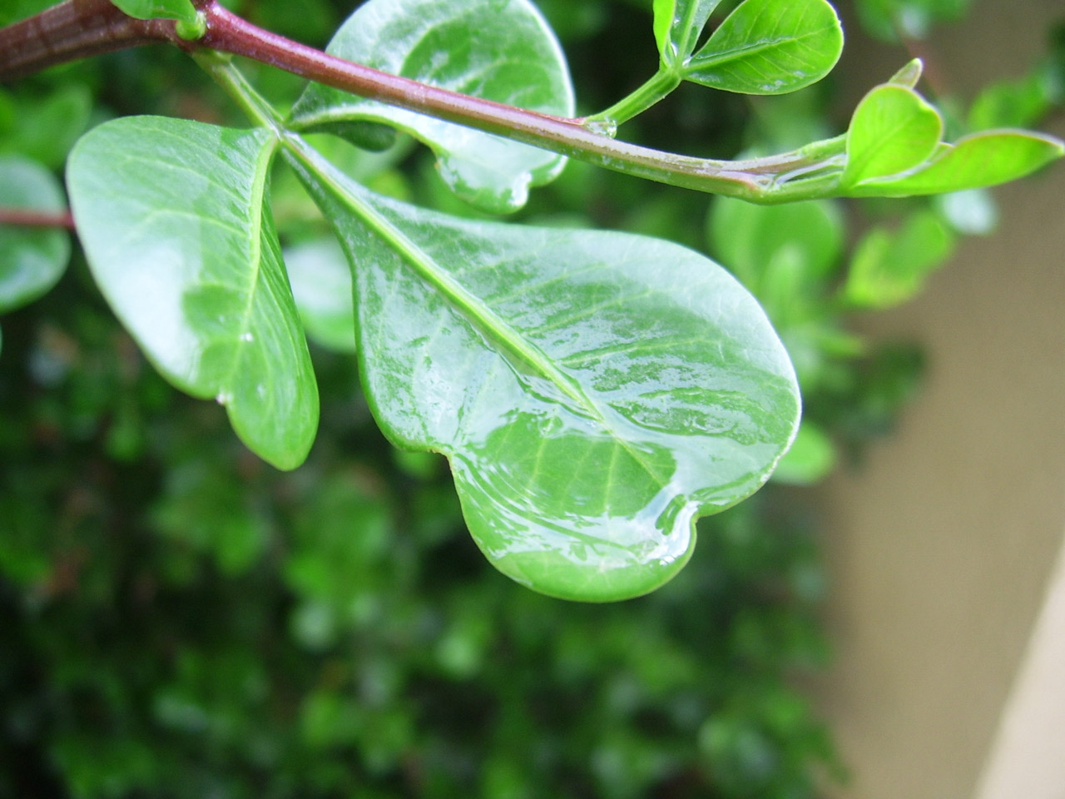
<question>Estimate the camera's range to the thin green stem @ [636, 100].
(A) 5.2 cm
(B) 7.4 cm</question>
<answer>B</answer>
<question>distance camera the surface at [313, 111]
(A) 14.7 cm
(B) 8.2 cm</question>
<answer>B</answer>
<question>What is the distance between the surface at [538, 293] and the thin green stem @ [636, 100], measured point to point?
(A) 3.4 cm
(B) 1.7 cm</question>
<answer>B</answer>
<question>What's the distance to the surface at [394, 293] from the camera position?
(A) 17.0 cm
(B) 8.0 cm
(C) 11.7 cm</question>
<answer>B</answer>
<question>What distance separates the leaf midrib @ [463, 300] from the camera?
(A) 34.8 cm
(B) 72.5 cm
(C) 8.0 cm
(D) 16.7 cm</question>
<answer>C</answer>
